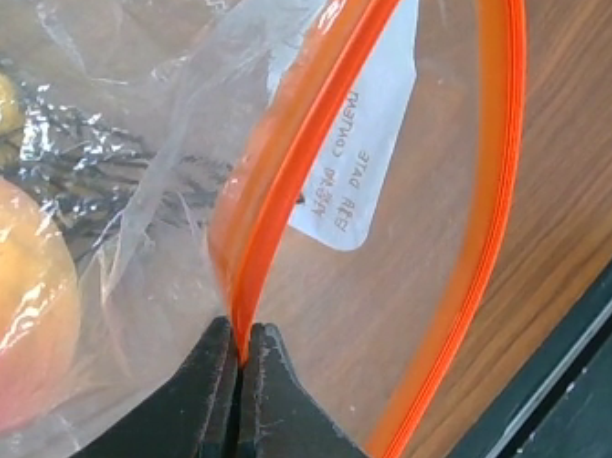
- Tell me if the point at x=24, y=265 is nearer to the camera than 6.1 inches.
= No
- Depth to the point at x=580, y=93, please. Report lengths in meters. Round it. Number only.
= 0.48
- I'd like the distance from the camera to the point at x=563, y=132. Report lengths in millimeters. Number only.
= 469
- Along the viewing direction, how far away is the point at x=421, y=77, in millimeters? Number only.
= 413
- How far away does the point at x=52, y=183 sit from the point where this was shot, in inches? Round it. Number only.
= 12
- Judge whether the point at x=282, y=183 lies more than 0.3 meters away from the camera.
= No
